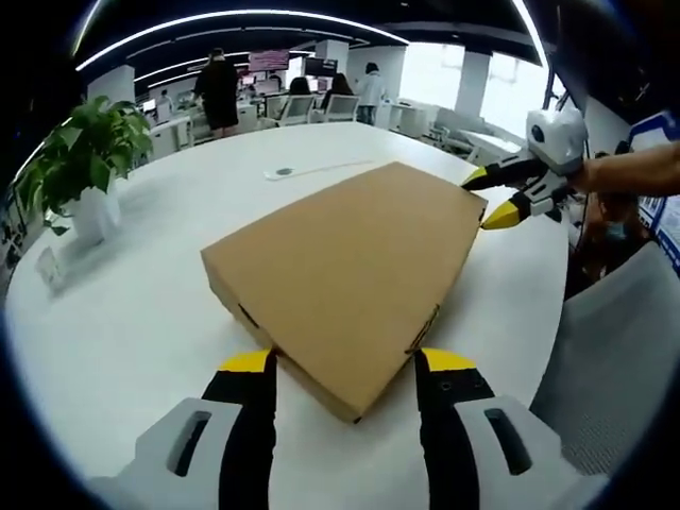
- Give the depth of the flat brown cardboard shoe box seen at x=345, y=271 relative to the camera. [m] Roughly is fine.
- Roughly 0.14 meters
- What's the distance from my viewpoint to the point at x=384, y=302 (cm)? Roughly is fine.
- Roughly 12 centimeters
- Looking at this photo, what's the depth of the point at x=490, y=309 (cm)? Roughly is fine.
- Roughly 24 centimeters
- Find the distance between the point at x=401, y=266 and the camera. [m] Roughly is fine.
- Roughly 0.15 meters
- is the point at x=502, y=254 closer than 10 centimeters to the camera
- Nope
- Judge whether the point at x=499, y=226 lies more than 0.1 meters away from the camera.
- Yep
